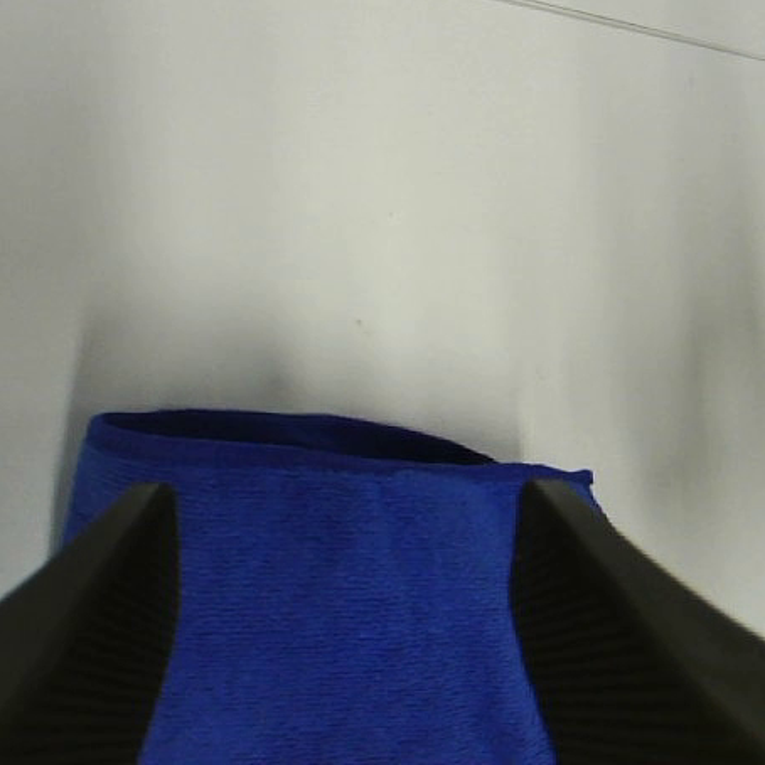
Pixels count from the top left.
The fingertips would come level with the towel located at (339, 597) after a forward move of 8.2 centimeters.
